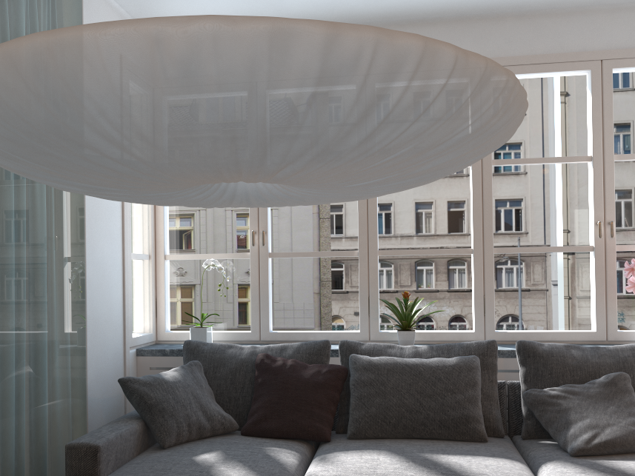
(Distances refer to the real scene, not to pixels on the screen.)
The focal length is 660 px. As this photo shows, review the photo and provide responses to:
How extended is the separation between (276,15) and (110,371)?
2284 mm

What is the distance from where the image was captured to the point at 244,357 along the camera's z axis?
3474 millimetres

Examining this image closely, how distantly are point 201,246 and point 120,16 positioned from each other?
60.4 metres

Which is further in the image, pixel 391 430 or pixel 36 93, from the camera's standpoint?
pixel 391 430

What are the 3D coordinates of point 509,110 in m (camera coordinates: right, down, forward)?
(0.42, -0.28, 1.47)

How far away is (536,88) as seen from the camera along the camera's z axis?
5524 cm

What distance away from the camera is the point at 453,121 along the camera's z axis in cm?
136

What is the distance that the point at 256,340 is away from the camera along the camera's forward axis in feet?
13.5

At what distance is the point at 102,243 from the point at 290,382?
126 centimetres

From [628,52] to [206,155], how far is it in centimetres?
343

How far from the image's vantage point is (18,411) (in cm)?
266

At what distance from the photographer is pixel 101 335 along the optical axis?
3.44 meters

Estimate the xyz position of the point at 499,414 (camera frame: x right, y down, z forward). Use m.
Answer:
(0.90, 0.88, 3.24)

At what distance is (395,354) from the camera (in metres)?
3.41

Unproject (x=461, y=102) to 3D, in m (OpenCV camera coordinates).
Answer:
(0.28, -0.26, 1.31)

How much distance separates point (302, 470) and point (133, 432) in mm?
791

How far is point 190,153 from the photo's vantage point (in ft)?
4.31

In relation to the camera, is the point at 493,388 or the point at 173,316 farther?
the point at 173,316

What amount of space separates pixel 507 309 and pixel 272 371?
54.3 m

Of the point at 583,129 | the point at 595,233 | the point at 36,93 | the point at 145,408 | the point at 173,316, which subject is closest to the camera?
the point at 36,93

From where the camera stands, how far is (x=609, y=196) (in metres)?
3.90

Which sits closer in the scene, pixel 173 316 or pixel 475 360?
pixel 475 360

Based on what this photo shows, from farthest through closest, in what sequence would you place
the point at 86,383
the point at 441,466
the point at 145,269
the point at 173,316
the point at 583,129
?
the point at 173,316
the point at 583,129
the point at 145,269
the point at 86,383
the point at 441,466
